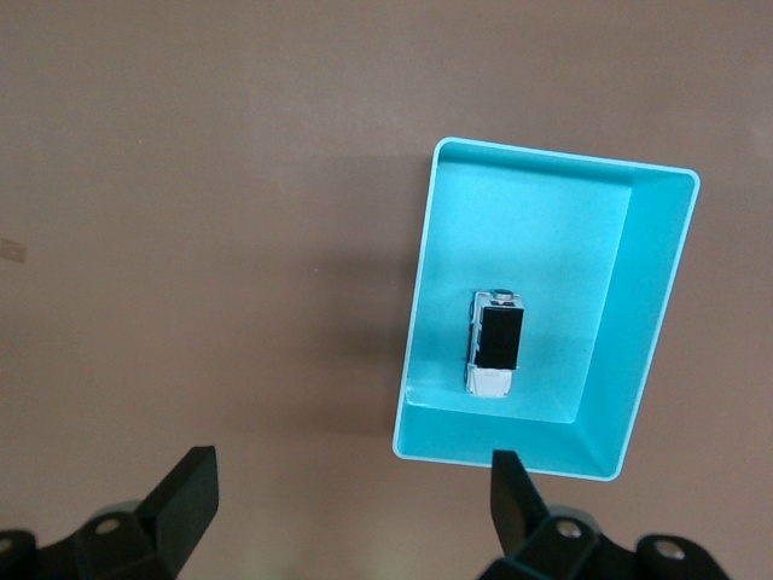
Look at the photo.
### Q: lateral offset of the bin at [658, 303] from the end effector's fingertips. In centimeters, please.
27.2 cm to the right

### How far away from the viewer does the bin sit, in centimeters?
44.5 cm

